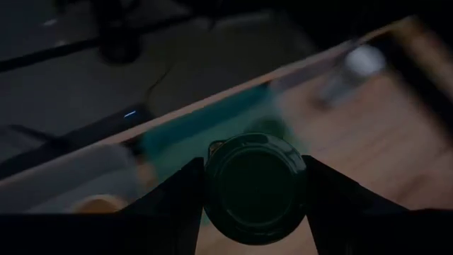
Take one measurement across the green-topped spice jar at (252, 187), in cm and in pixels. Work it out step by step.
Actual size ≈ 4.0 cm
Edge pixels: (206, 187), (306, 189)
Size in pixels = √((306 - 206)² + (189 - 187)²) = 100 px
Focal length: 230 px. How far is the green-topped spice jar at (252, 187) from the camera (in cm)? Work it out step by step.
Depth = focal length × actual size / size in pixels = 230 × 4.0 / 100 = 9.2 cm
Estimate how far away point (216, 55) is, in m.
1.564
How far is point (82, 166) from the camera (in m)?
0.255
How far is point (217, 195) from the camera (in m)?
0.093
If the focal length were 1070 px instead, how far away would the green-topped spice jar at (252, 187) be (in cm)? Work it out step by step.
Depth = focal length × actual size / size in pixels = 1070 × 4.0 / 100 = 42.8 cm
